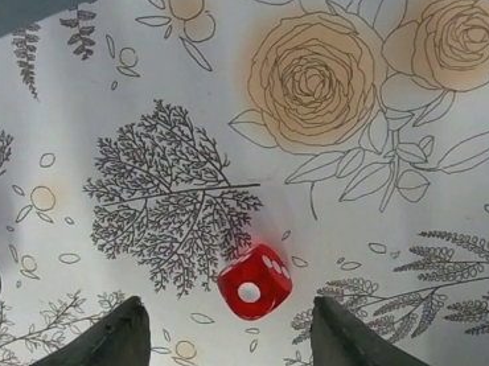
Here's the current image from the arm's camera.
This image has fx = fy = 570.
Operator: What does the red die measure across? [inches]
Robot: 0.8 in
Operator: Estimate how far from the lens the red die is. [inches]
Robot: 6.7 in
